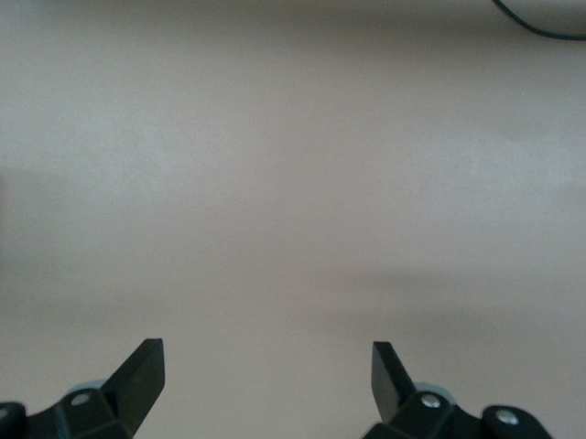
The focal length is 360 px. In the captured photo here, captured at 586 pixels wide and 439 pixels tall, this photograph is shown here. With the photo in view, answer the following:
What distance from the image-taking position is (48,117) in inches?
20.08

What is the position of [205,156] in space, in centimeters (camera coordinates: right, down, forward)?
(-13.2, -9.4, 52.1)

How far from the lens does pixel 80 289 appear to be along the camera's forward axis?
1.718ft

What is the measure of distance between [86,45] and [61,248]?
29.8 cm

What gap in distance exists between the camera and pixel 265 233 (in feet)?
1.736

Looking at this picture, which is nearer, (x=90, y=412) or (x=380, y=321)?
(x=90, y=412)

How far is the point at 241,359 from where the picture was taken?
0.536m

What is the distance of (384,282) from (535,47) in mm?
422

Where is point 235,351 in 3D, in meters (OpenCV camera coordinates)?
(-0.090, 0.198, 0.535)

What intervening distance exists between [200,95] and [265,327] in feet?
1.175

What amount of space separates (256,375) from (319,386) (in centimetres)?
9.7

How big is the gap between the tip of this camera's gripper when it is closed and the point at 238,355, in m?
0.405

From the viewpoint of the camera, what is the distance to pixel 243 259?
0.530 metres

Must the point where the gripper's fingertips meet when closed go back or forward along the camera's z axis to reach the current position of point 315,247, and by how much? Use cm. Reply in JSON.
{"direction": "forward", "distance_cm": 36.9}

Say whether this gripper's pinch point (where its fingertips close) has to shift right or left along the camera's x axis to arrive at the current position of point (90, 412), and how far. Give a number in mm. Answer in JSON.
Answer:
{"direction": "left", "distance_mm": 48}

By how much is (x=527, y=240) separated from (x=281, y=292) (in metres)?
0.388

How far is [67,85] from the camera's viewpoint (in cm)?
50.9

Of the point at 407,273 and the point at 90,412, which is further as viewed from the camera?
the point at 407,273

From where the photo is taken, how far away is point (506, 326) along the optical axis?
54.7cm

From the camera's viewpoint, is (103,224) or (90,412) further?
(103,224)

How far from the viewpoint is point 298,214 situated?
0.529 metres

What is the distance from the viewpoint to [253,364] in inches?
21.11

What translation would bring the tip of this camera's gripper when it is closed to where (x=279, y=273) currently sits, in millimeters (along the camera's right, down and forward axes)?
(-13, 20, 369)

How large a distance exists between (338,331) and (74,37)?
1.900 feet

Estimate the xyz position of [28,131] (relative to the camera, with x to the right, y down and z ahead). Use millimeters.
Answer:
(-387, -131, 510)
